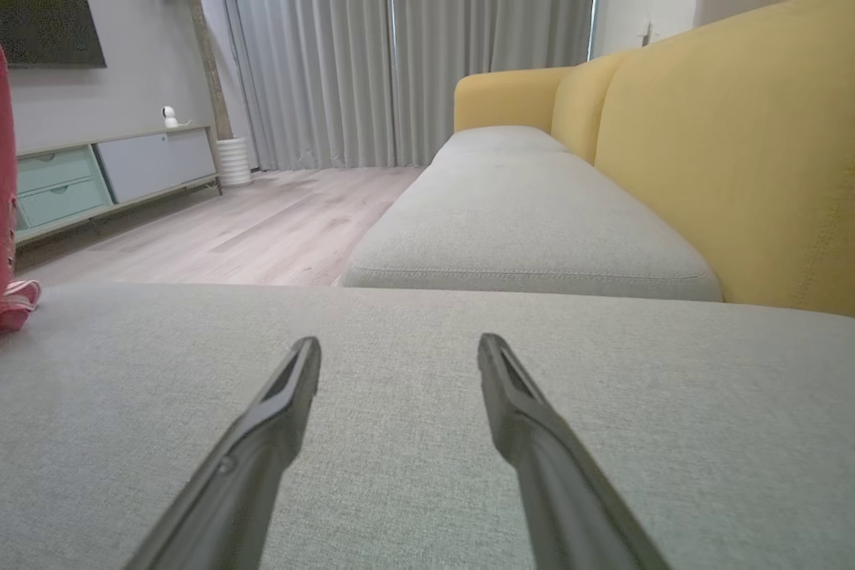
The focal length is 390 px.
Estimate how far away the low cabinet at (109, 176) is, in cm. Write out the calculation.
True size ≈ 35.0 cm
Endpoints: (99, 141), (120, 209)
Apparent size = sqrt((120 - 99)^2 + (209 - 141)^2) = 71 px
Distance from the camera = focal length * true size / apparent size = 390 * 35.0 / 71 = 192.3 cm
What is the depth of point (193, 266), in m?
1.624
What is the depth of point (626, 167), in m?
0.993
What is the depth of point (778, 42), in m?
0.467
